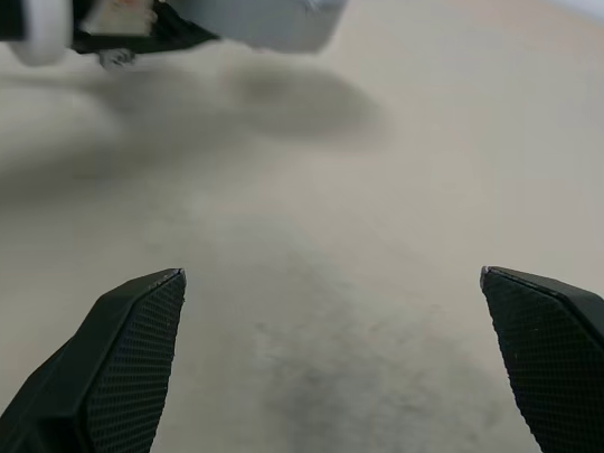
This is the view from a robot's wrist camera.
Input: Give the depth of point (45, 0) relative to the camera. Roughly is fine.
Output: Depth: 0.14 m.
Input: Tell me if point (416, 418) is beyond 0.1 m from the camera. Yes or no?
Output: yes
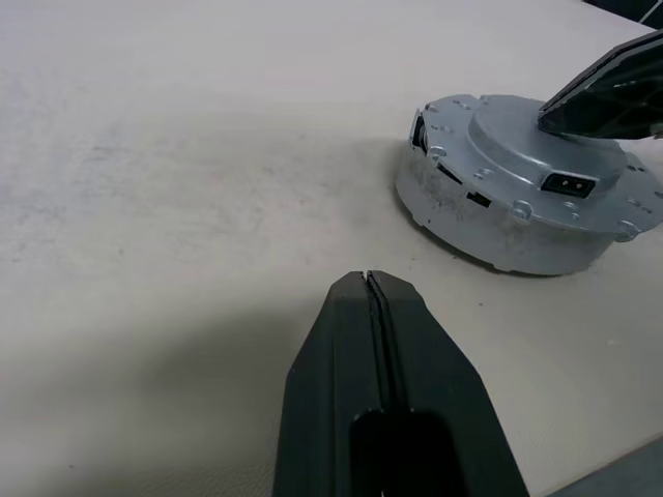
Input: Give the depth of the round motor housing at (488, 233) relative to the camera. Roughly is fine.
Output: Depth: 0.14 m.
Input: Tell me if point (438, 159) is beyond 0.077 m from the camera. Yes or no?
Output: yes
